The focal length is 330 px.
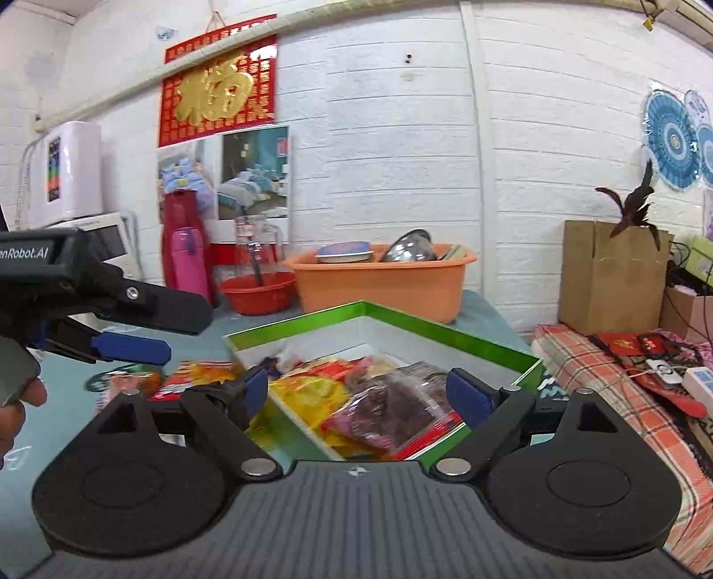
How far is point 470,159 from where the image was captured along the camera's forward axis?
706mm

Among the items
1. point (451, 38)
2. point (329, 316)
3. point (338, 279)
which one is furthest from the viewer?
point (451, 38)

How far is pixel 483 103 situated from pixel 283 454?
0.796 meters

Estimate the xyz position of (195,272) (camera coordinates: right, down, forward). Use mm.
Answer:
(-340, -37, 625)

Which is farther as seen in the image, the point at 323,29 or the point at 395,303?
the point at 323,29

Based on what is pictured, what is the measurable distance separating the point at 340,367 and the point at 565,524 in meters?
0.332

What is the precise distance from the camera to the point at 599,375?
0.467 metres

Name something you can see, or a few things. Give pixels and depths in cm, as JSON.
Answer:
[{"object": "checked cloth", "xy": [602, 379], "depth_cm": 45.4}, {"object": "cardboard box", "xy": [611, 276], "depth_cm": 57.5}, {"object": "dark red packet", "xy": [392, 410], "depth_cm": 21.1}]

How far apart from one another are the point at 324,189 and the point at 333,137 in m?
0.128

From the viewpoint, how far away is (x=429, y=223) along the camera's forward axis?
75.5 centimetres

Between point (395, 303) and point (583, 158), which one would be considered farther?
point (583, 158)

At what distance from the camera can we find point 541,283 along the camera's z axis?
0.755 meters

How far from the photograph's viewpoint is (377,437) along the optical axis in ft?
0.681

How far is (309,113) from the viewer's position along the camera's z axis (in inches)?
28.22

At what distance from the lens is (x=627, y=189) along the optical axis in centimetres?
65.5

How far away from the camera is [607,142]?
63.4cm

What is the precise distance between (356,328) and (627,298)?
2.040ft

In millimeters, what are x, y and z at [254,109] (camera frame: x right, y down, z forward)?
(-264, -451, 712)
